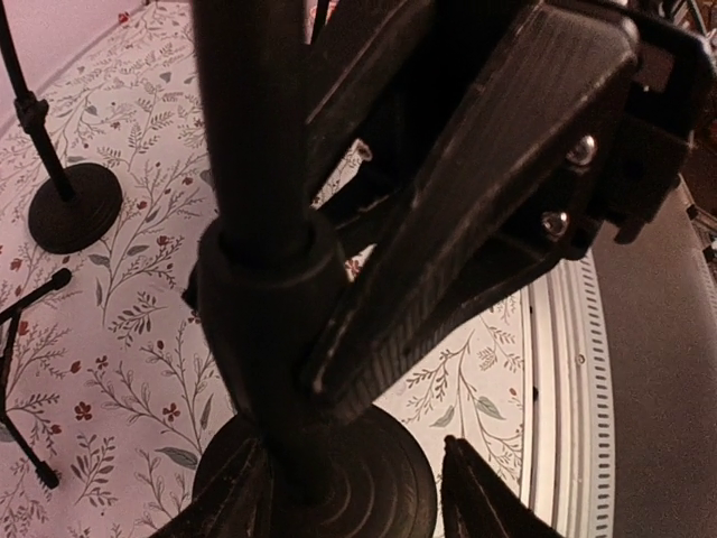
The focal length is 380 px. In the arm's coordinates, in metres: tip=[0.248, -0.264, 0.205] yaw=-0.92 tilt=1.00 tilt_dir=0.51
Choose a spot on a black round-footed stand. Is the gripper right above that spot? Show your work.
Black round-footed stand: at (382, 498)
Spot straight below the gripper: (300, 465)
Gap right in the image ≈ 0.026 m
Gap up in the image ≈ -0.017 m
Image right, in the arm's axes = (cos(yaw), sin(yaw)) = (cos(-0.92), sin(-0.92)) = (0.606, -0.796)
Image up, in the arm's axes = (-sin(yaw), cos(yaw)) = (0.796, 0.606)
Move = gap right × image right + gap up × image up = 0.026 × (0.606, -0.796) + (-0.017) × (0.796, 0.606) = (0.002, -0.031) m
Target = tip + move = (0.248, -0.264) + (0.002, -0.031) = (0.250, -0.295) m
Distance to move = √(0.002² + (-0.031)²) = 0.031 m
Lined up (within 0.02 m)? 0.031 ≥ 0.02, so no
